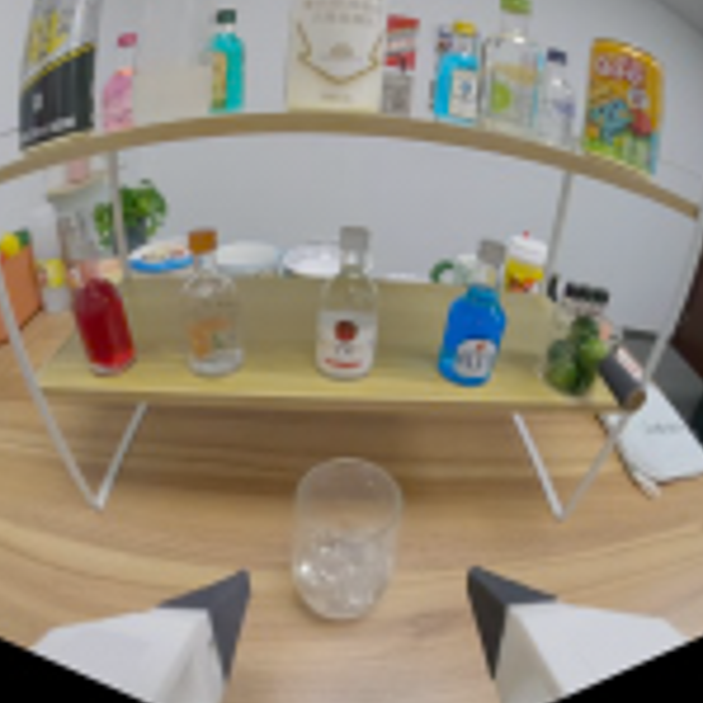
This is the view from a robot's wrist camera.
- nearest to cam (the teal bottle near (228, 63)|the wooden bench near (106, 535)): The teal bottle
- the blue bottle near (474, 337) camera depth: 10.2 inches
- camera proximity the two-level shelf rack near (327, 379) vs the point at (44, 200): The two-level shelf rack near (327, 379)
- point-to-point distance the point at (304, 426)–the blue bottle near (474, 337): 10.3 inches
